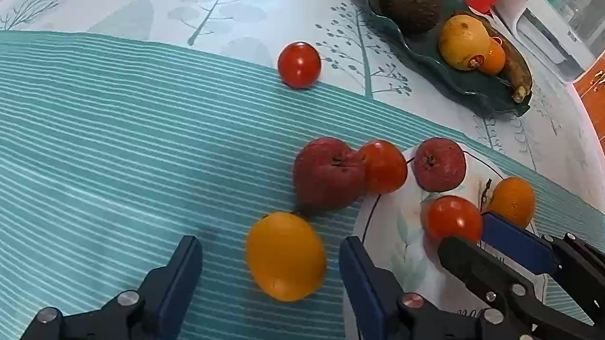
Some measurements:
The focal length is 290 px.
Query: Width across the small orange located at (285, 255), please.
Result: 0.030m.
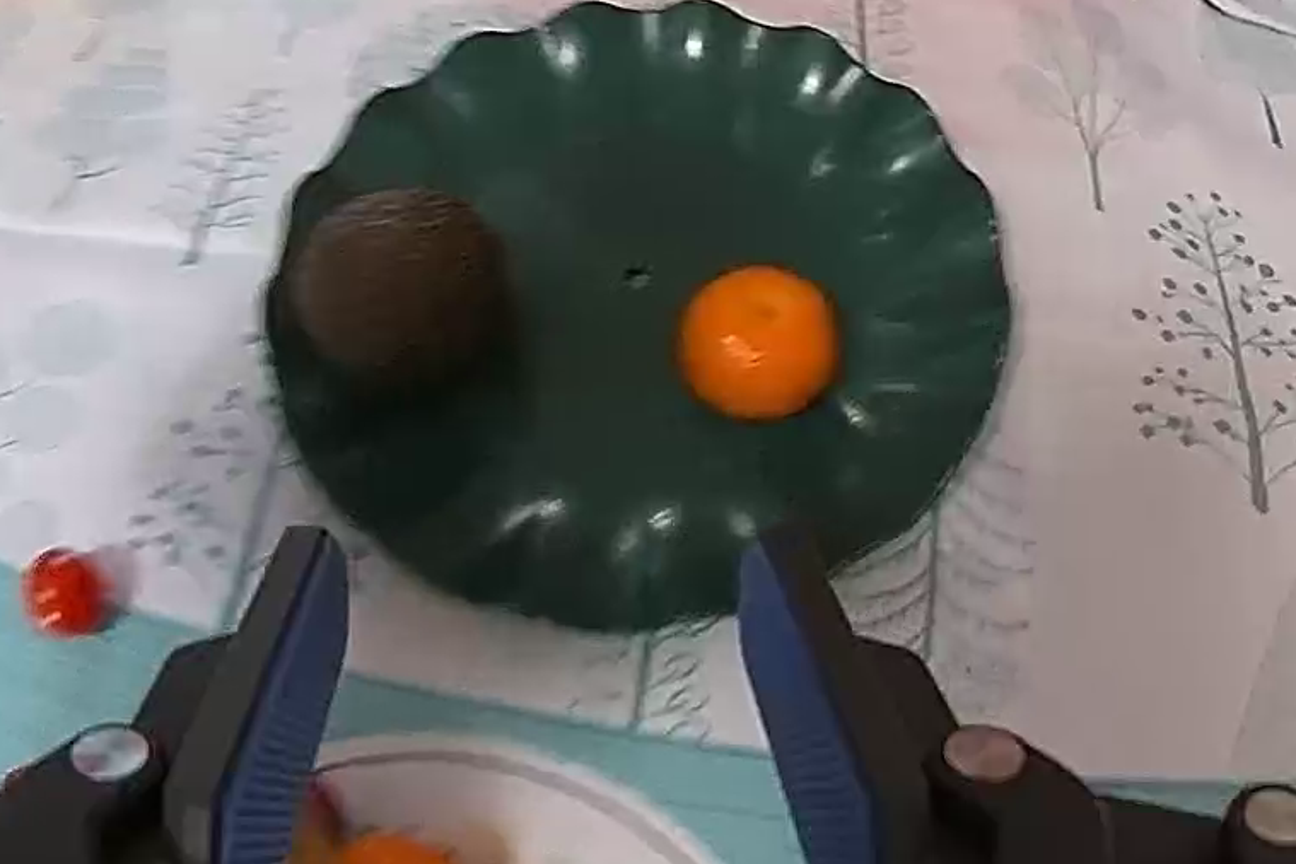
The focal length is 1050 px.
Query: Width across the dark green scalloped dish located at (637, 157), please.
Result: 0.237m.
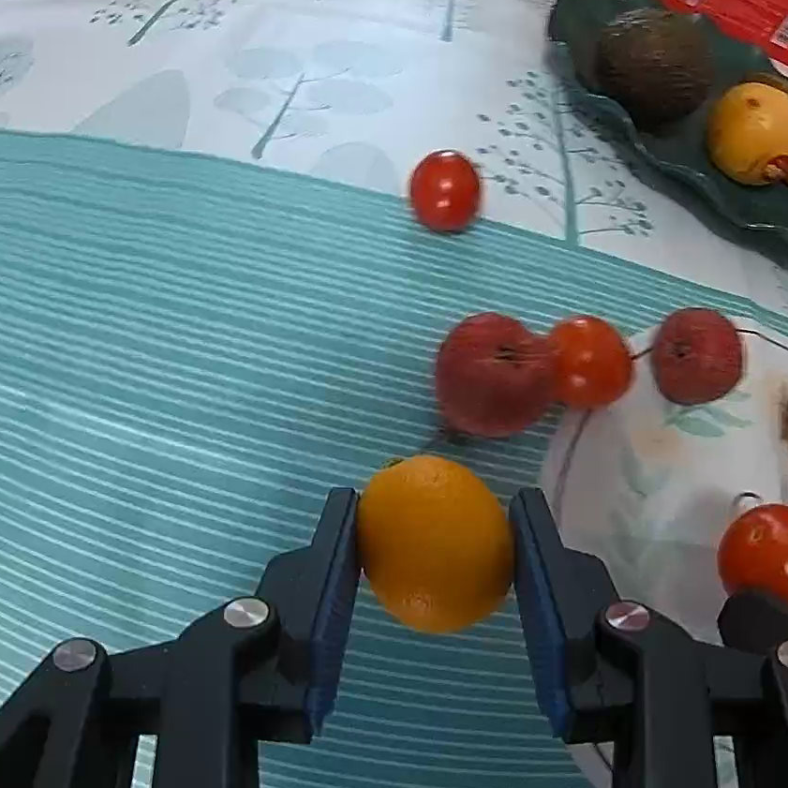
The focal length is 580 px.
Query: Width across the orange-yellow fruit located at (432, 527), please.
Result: 0.030m.
